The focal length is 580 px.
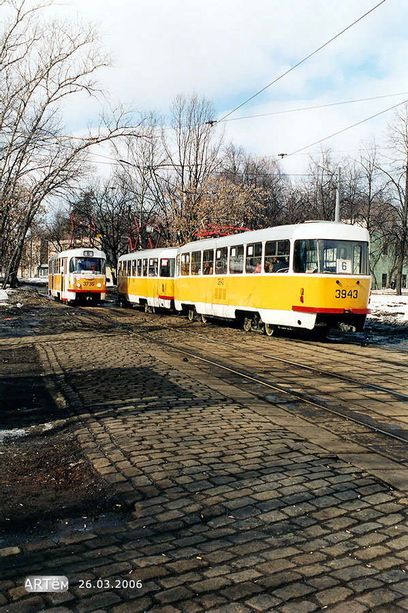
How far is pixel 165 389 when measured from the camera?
834 centimetres

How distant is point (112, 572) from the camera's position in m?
3.28

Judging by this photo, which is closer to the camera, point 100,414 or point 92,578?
point 92,578

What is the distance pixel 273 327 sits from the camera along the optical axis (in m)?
16.6

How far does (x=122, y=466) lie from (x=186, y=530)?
53.8 inches

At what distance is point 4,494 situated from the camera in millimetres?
4594

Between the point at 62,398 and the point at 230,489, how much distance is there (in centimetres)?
395

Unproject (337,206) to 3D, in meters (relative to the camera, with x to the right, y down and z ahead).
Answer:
(6.08, -4.57, 26.31)

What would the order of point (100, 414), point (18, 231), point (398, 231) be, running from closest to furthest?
point (100, 414) → point (18, 231) → point (398, 231)

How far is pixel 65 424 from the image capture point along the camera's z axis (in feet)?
21.6

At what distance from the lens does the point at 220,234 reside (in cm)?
2097

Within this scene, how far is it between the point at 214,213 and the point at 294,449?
1291 inches

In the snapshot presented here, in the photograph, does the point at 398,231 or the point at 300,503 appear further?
the point at 398,231

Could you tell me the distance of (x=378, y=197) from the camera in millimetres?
51469

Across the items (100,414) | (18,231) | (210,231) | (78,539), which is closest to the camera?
(78,539)

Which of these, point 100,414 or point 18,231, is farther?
point 18,231

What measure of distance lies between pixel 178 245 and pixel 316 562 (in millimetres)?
36171

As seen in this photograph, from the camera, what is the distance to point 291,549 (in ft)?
11.6

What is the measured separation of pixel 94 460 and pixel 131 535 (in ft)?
5.18

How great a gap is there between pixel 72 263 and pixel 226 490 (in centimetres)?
2724

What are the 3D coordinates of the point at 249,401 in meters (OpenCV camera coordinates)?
(0.61, 1.26, 7.67)

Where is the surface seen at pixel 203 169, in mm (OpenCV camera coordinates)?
(-44, -8795, 37219)

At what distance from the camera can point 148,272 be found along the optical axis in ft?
92.1
